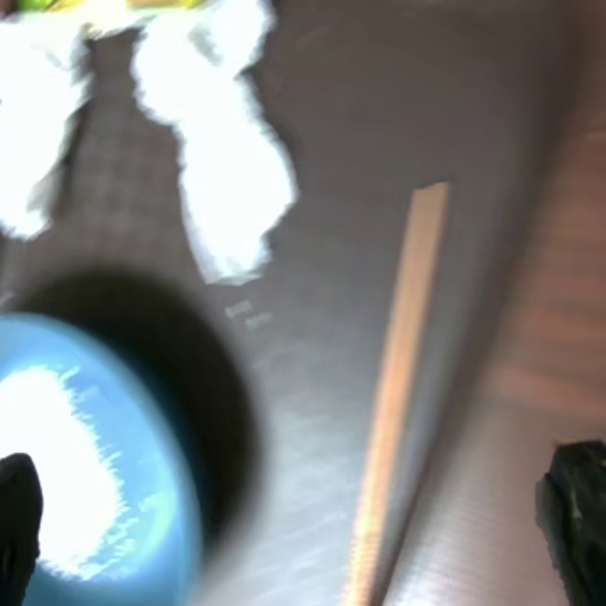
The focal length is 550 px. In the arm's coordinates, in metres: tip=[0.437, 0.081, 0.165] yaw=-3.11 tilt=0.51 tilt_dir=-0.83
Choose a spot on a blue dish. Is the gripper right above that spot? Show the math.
Blue dish: at (7, 344)
Where the gripper would land: (407, 360)
Offset right in the image ≈ -0.221 m
Offset up in the image ≈ 0.000 m
Image right, in the arm's axes = (cos(yaw), sin(yaw)) = (cos(-3.11), sin(-3.11)) = (-1.000, -0.032)
Image up, in the arm's axes = (-sin(yaw), cos(yaw)) = (0.032, -1.000)
Move = offset right × image right + offset up × image up = -0.221 × (-1.000, -0.032) + 0.000 × (0.032, -1.000) = (0.221, 0.007) m
Goal = tip + move = (0.437, 0.081) + (0.221, 0.007) = (0.658, 0.088) m
Distance to move = √(0.221² + 0.007²) = 0.221 m
Lined up (within 0.02 m)? 0.221 ≥ 0.02, so no
